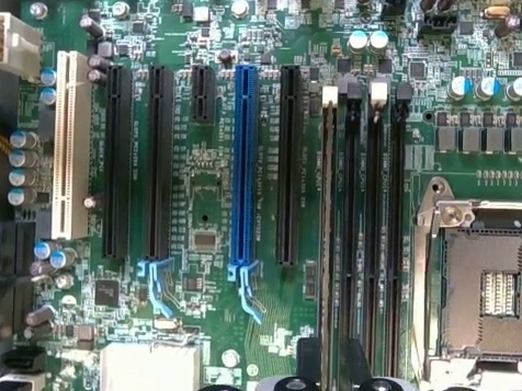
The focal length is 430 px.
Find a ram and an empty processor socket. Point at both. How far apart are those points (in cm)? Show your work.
Ram: pixel (328, 250), depth ~ 19.7 cm
Empty processor socket: pixel (497, 295), depth ~ 19.4 cm
Difference in the image plane ~ 7.9 cm
Depth difference = 19.7 - 19.4 = 0.3 cm
Total distance = sqrt(difference in the image plane**2 + depth difference**2) = sqrt(7.9**2 + 0.3**2) = 7.9 cm
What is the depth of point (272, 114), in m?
0.20
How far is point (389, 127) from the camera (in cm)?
19.7
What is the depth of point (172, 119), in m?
0.21
